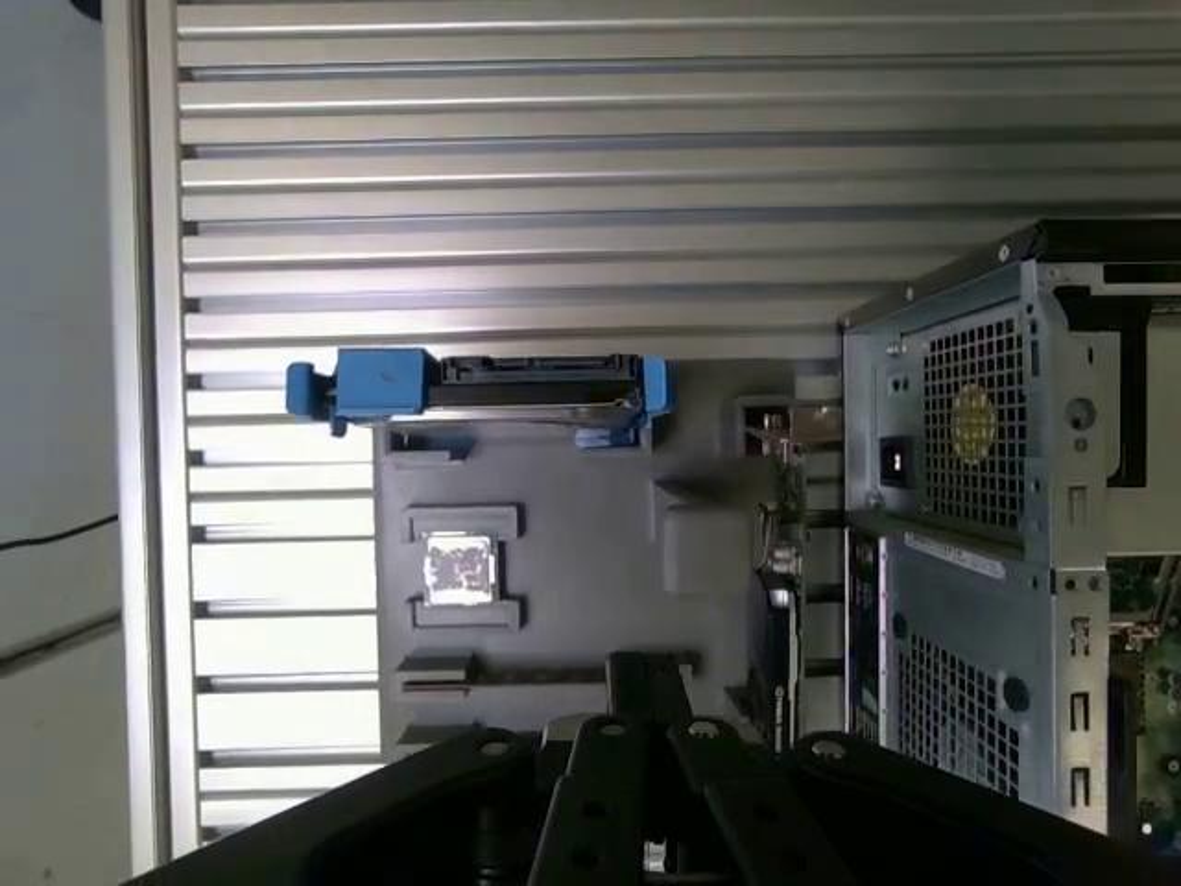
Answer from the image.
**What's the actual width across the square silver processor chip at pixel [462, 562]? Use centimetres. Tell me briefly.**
I'd put it at 3.5 cm.

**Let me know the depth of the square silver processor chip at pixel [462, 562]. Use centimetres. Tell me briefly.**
It's roughly 35.7 cm from the lens.

